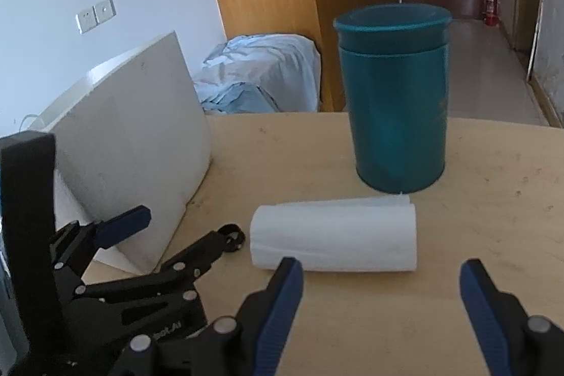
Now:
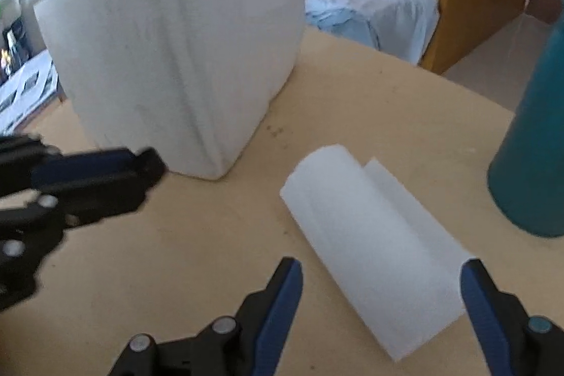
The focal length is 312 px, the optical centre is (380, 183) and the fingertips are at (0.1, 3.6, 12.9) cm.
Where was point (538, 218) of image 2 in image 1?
[405, 181]
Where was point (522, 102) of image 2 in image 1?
[349, 109]
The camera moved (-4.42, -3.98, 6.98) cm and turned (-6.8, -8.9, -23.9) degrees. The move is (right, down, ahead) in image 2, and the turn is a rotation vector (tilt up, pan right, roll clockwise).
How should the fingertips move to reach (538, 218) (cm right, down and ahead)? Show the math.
Same point in image 1: (405, 181)
Lens distortion: too large to triangulate
Estimated depth ≈ 18.9 cm
Right of the camera ≈ 10.6 cm
Down from the camera ≈ 2.3 cm
From the fingertips = (right, down, depth) − fingertips = (10.6, 2.3, 18.9) − (0.1, 3.6, 12.9) = (10.5, -1.3, 6.0) cm
Between the fingers? no
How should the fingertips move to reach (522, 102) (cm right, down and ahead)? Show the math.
Same point in image 1: (349, 109)
Lens distortion: too large to triangulate
Estimated depth ≈ 18.3 cm
Right of the camera ≈ 9.2 cm
Down from the camera ≈ -5.3 cm
From the fingertips = (right, down, depth) − fingertips = (9.2, -5.3, 18.3) − (0.1, 3.6, 12.9) = (9.1, -8.9, 5.4) cm
Between the fingers? no
